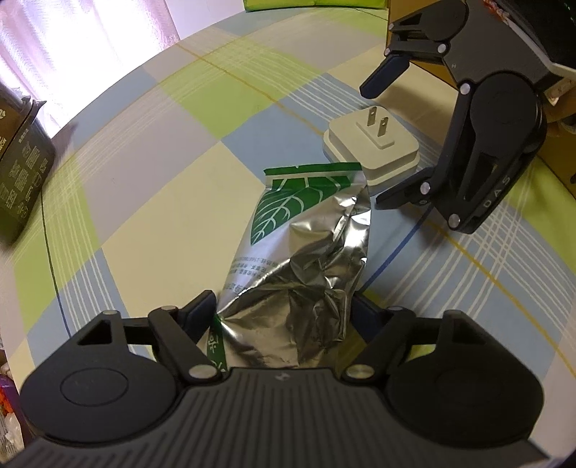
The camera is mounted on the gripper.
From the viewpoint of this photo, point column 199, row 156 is 220 mm away.
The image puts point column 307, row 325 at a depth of 117 mm.
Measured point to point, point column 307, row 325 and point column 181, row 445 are 86 mm apart.
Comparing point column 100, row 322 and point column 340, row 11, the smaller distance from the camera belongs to point column 100, row 322.
